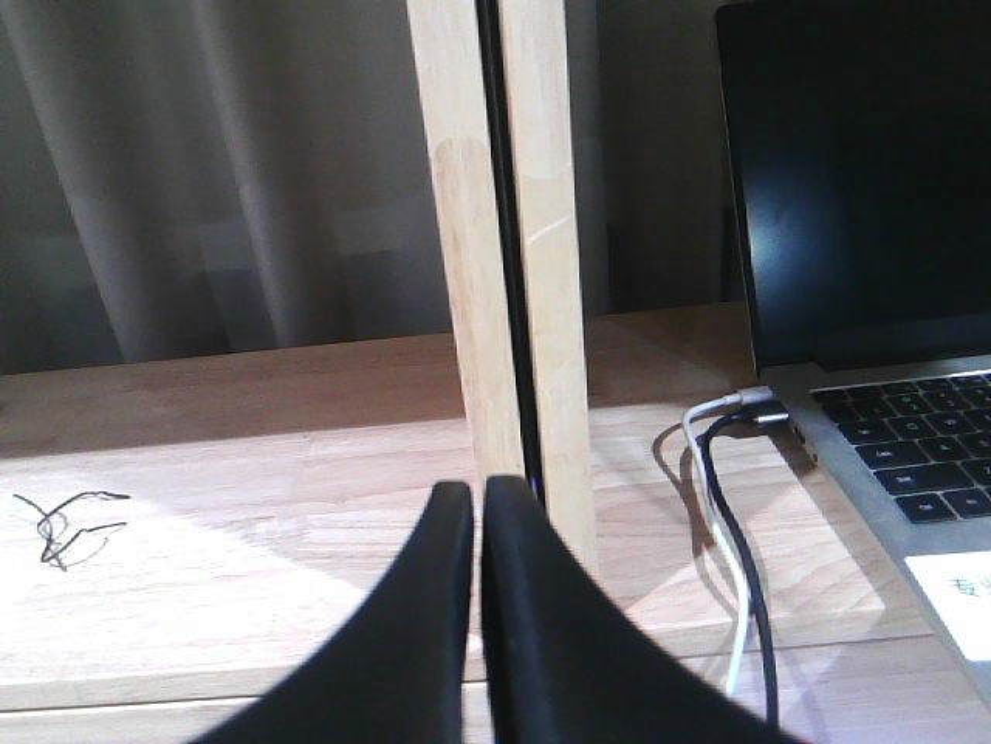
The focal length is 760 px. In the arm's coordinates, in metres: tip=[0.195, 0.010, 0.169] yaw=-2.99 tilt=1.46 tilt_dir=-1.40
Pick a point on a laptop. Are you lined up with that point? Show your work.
Laptop: pixel (867, 203)
Going straight down, the gripper lands: below the picture
Gap right in the picture ~ 0.218 m
Gap up in the picture ~ 0.334 m
Picture right, in the arm's axes = (cos(yaw), sin(yaw)) = (cos(-2.99), sin(-2.99)) = (-0.989, -0.151)
Picture up, in the arm's axes = (-sin(yaw), cos(yaw)) = (0.151, -0.989)
Move = gap right * picture right + gap up * picture up = 0.218 * (-0.989, -0.151) + 0.334 * (0.151, -0.989) = (-0.165, -0.363) m
Goal = tip + move = (0.195, 0.010) + (-0.165, -0.363) = (0.030, -0.353) m
Length of the move = sqrt((-0.165)**2 + (-0.363)**2) = 0.399 m
Lined up (within 0.02 m)? 0.399 >= 0.02, so no
